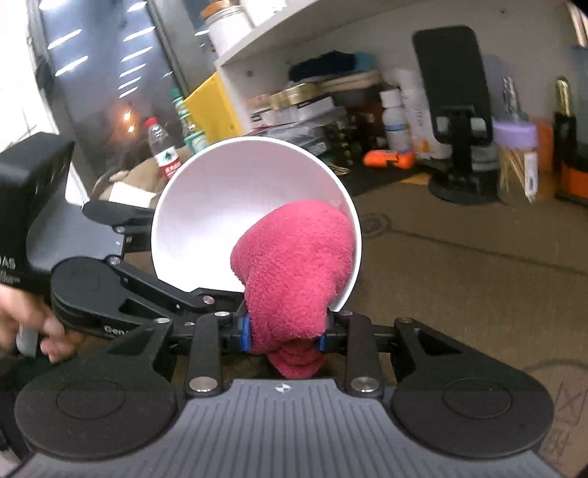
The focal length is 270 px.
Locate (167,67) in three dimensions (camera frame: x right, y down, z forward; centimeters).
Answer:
(-48.3, -71.7, 89.1)

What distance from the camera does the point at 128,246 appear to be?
17.8 centimetres

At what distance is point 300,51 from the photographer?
465 mm

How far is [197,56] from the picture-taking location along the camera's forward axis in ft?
3.058

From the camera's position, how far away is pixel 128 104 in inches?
33.48

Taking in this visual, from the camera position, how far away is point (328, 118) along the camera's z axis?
1.228 ft

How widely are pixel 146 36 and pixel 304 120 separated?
1.005 metres

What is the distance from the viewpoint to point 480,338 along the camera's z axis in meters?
0.116

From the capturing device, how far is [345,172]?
34.8cm

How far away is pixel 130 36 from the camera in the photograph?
752mm

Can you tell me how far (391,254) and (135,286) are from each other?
7.21 inches

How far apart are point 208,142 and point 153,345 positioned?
56.7 centimetres

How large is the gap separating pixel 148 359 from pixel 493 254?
21.5 centimetres

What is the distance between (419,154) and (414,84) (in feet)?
0.310

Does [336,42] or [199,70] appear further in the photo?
[199,70]

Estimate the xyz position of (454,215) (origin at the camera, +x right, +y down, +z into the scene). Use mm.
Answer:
(153, -23, 212)

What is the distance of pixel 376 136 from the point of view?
1.160 feet

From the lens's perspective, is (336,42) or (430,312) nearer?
(430,312)

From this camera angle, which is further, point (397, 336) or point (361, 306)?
point (361, 306)

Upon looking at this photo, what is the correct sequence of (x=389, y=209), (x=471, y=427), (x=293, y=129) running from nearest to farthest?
(x=471, y=427)
(x=389, y=209)
(x=293, y=129)

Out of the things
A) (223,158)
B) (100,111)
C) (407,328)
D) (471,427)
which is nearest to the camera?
(471,427)

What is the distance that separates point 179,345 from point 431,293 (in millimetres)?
151

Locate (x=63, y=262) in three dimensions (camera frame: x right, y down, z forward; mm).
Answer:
(-123, 12, 116)
